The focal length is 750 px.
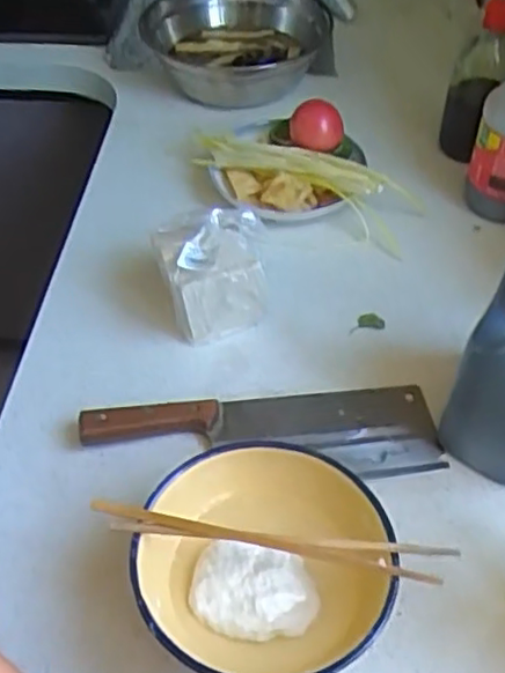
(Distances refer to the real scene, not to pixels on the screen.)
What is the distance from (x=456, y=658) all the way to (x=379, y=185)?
0.471 metres

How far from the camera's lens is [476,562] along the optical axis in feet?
1.846

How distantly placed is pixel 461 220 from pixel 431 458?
1.096 ft

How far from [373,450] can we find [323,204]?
1.034ft

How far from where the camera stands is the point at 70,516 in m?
0.597

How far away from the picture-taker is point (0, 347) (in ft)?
5.639

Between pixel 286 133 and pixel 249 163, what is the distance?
0.071m

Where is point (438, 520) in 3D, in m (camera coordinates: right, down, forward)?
(0.146, 0.146, 0.590)

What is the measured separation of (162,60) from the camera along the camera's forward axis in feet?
3.627

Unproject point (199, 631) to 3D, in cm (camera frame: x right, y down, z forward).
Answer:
(-3.6, 20.1, 50.3)

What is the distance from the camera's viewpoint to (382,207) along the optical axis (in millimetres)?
867

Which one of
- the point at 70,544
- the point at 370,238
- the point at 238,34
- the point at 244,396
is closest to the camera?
the point at 70,544

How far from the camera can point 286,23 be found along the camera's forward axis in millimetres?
1288

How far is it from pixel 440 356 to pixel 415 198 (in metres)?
0.233

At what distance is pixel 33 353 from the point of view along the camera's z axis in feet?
2.397

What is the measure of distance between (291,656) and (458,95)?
2.237ft

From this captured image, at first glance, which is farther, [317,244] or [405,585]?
[317,244]

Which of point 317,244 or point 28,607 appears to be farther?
point 317,244

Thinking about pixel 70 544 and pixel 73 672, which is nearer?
pixel 73 672

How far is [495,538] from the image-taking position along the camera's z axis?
1.894 ft

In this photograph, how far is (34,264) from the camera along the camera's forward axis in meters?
1.578

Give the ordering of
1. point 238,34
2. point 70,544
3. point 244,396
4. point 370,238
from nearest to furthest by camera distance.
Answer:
1. point 70,544
2. point 244,396
3. point 370,238
4. point 238,34

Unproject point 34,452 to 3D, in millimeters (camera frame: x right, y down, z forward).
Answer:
(-187, 100, 637)
